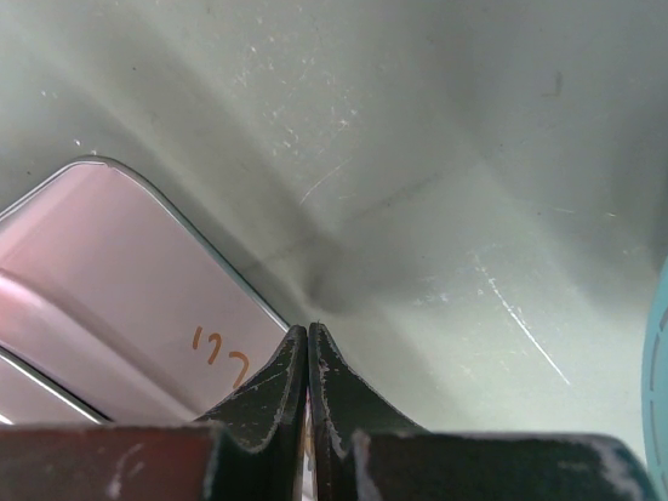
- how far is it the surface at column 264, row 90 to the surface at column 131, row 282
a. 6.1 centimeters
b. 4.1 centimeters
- a.
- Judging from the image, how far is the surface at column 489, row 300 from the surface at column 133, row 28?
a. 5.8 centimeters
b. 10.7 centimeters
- b.
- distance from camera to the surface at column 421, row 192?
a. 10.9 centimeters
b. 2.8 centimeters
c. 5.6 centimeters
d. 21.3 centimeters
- a.
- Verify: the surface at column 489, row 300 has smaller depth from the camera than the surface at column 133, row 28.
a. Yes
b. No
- b.
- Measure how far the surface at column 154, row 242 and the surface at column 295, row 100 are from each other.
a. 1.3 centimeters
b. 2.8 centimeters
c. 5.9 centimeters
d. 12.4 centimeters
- c.
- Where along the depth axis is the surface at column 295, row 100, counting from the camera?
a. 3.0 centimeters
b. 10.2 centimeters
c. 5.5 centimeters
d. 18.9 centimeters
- b.
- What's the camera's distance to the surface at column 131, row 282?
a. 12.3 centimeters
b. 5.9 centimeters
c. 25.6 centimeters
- a.
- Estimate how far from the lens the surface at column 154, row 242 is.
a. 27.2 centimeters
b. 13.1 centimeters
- b.
